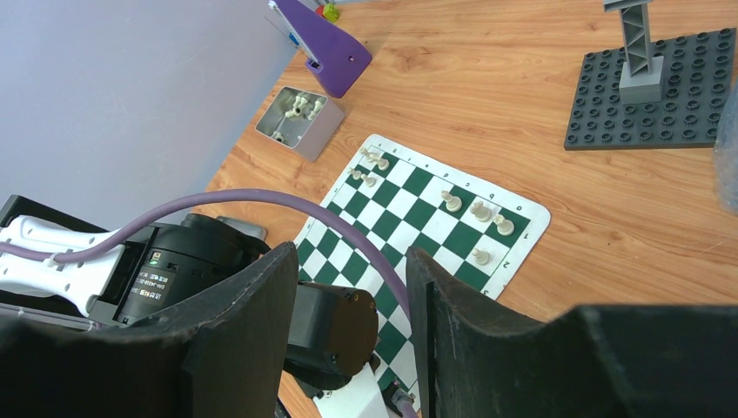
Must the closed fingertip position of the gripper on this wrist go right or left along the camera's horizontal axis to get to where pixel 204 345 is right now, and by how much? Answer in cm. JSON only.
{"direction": "left", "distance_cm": 2.2}

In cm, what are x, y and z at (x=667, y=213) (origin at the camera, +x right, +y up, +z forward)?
(26.7, -0.6, 32.7)

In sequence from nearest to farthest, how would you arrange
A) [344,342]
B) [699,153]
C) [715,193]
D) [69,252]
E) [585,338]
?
[585,338], [344,342], [69,252], [715,193], [699,153]

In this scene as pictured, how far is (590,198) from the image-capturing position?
0.372 metres

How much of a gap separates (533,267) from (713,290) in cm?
13.3

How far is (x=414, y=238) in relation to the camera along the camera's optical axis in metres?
0.479

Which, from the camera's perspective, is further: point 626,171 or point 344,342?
point 626,171

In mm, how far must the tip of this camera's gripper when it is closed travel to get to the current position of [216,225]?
133

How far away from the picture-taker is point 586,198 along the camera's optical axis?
1.225 ft

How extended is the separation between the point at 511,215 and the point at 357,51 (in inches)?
18.08

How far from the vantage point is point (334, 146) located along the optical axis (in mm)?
675

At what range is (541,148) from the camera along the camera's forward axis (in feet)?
1.404

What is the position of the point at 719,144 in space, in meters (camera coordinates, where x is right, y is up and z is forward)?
(0.277, 0.049, 0.289)

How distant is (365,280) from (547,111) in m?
0.308

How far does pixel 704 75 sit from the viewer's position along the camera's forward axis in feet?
1.150

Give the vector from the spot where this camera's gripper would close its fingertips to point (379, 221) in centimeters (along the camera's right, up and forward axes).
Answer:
(2.7, -0.3, 37.9)

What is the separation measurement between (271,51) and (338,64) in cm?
32.9

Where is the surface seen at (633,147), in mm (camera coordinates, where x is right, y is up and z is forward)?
(264, 58, 365)

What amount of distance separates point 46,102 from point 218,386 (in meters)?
0.912

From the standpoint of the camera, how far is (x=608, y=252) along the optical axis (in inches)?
13.43

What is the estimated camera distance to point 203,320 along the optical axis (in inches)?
2.98

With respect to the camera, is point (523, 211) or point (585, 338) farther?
point (523, 211)

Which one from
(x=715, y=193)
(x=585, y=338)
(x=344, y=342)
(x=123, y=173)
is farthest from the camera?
(x=123, y=173)

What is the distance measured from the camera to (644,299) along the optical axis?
310 mm

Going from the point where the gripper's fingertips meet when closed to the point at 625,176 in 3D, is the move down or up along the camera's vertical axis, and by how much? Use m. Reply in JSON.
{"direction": "up", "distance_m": 0.048}

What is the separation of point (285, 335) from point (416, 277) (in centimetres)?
5.0

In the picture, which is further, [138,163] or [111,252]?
[138,163]
